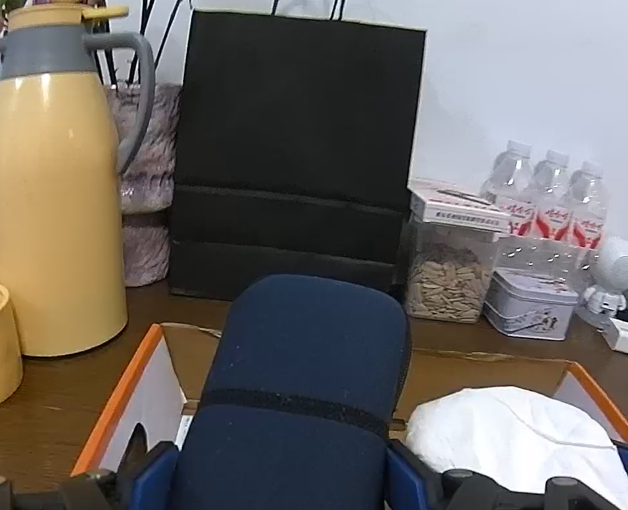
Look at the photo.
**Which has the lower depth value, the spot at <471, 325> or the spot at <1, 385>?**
spot at <1, 385>

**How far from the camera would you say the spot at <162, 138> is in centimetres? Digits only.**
50.5

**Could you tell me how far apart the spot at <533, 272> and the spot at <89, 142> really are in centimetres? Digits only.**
54.0

